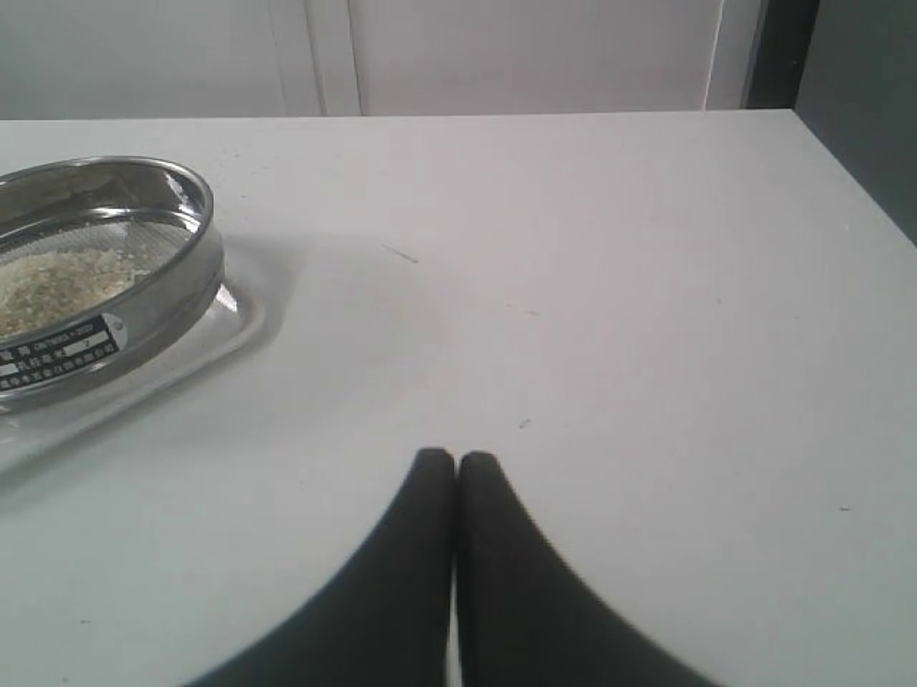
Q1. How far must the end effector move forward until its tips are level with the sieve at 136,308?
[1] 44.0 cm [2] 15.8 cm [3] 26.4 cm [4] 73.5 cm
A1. [3] 26.4 cm

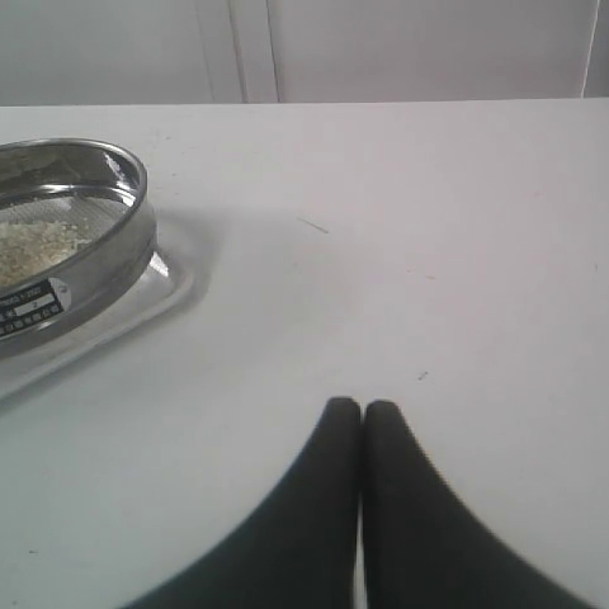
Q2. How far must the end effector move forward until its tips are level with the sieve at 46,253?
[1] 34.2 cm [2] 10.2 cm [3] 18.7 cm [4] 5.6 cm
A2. [1] 34.2 cm

